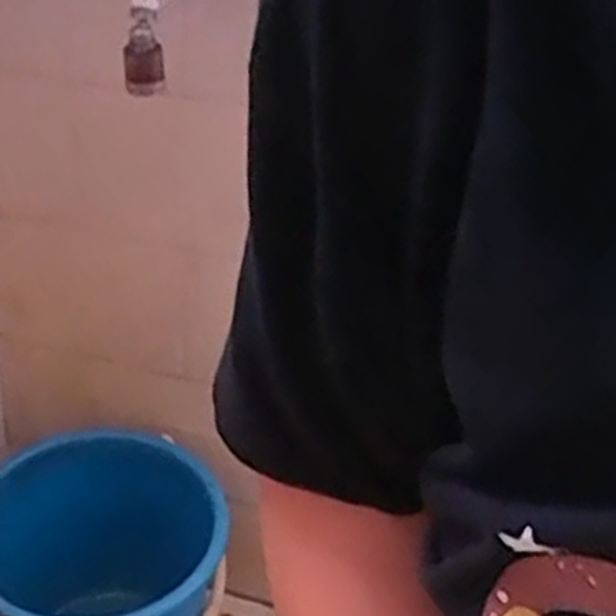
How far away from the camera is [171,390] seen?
55.44 inches

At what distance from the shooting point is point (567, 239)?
21.4 cm

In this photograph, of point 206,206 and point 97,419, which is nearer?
point 206,206

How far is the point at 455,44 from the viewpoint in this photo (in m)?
0.22

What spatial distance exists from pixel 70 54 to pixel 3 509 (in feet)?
2.08

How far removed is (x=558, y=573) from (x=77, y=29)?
3.011ft

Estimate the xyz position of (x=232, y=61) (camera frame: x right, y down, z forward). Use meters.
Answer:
(-0.086, -0.274, 1.112)

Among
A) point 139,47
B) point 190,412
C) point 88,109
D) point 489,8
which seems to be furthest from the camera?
point 190,412

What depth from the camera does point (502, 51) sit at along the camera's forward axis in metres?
0.21

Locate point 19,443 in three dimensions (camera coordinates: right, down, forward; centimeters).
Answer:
(-45.2, 21.2, 150.9)

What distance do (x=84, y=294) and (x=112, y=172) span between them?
229 millimetres

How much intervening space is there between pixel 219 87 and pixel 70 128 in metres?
0.18

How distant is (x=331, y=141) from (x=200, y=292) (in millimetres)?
1001

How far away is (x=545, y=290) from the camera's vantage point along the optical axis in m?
0.22

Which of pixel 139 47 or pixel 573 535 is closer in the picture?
pixel 573 535

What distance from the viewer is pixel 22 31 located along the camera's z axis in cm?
101.9

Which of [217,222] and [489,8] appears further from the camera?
[217,222]

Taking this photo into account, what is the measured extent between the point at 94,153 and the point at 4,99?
0.12 m

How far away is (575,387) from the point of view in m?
0.22

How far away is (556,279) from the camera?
217 millimetres

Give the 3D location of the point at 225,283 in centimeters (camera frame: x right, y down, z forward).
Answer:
(-10.3, -3.0, 121.9)

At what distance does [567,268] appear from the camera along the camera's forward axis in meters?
0.21

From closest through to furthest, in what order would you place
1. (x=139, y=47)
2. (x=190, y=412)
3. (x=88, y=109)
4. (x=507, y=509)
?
(x=507, y=509), (x=139, y=47), (x=88, y=109), (x=190, y=412)
